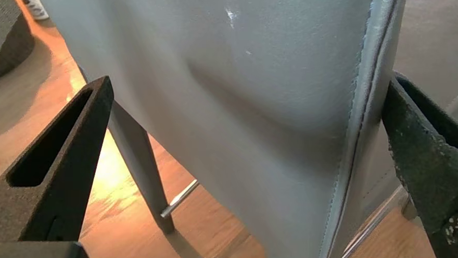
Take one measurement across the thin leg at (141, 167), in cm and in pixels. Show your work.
Real size ≈ 4.5 cm
Opposite edges: (130, 173), (155, 161)
Apparent size = √((155 - 130)² + (173 - 161)²) = 28 px
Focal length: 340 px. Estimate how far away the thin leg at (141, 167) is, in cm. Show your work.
Depth = focal length × real size / apparent size = 340 × 4.5 / 28 = 54.6 cm
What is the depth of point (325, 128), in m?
0.114
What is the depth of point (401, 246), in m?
0.697
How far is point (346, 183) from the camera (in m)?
0.128
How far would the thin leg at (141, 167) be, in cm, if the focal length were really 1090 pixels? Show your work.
Depth = focal length × real size / apparent size = 1090 × 4.5 / 28 = 175.2 cm
